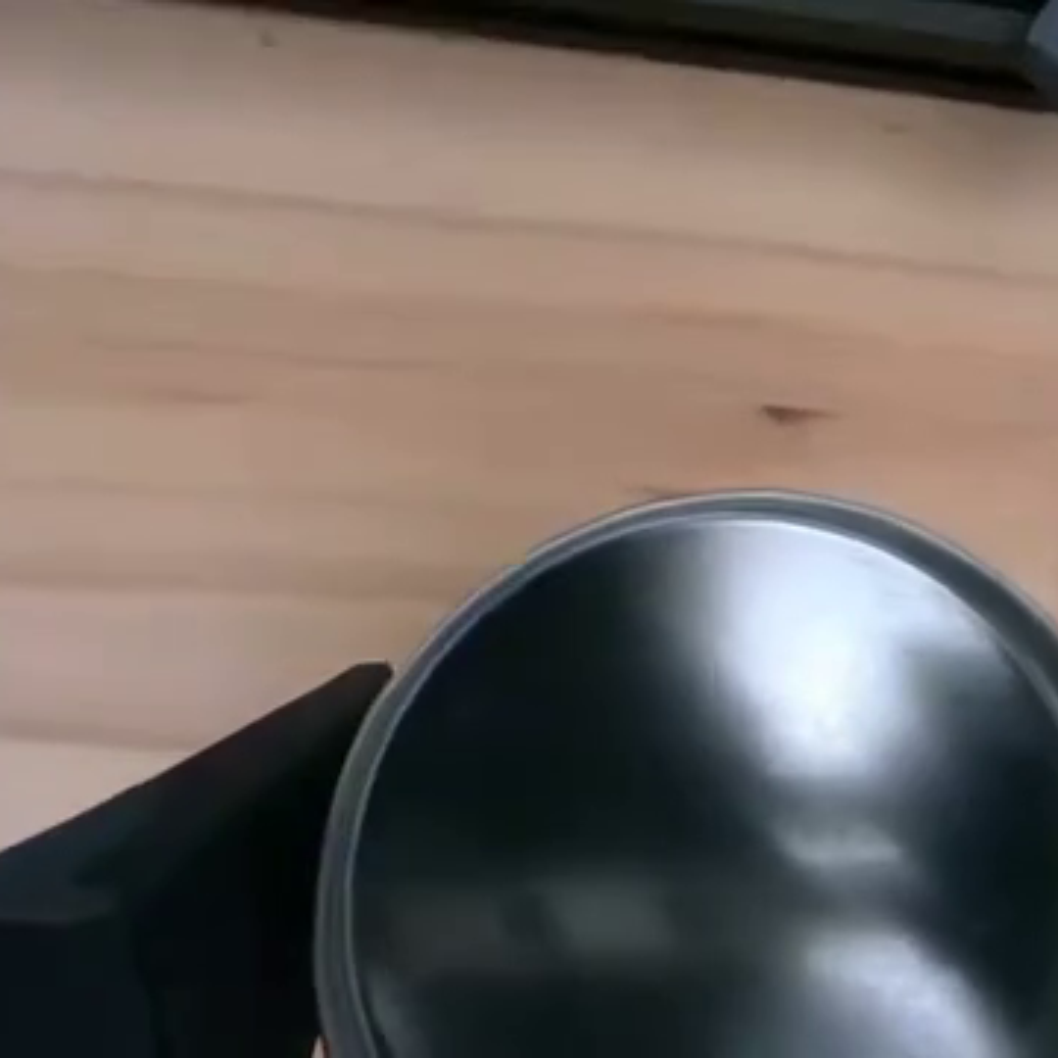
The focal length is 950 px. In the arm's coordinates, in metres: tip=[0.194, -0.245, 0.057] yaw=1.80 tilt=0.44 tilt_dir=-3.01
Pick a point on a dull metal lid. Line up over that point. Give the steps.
Dull metal lid: at (742, 771)
Spot straight below the gripper: (704, 696)
Error right in the picture ≈ 0.000 m
Error up in the picture ≈ -0.004 m
Picture right, in the arm's axes = (cos(yaw), sin(yaw)) = (cos(1.80), sin(1.80)) = (-0.227, 0.974)
Picture up, in the arm's axes = (-sin(yaw), cos(yaw)) = (-0.974, -0.227)
Move = error right * picture right + error up * picture up = 0.000 * (-0.227, 0.974) + (-0.004) * (-0.974, -0.227) = (0.004, 0.001) m
Target = tip + move = (0.194, -0.245) + (0.004, 0.001) = (0.198, -0.244) m
Distance to move = sqrt(0.004^2 + 0.001^2) = 0.004 m
Already lined up (within 0.02 m)? 0.004 < 0.02, so yes
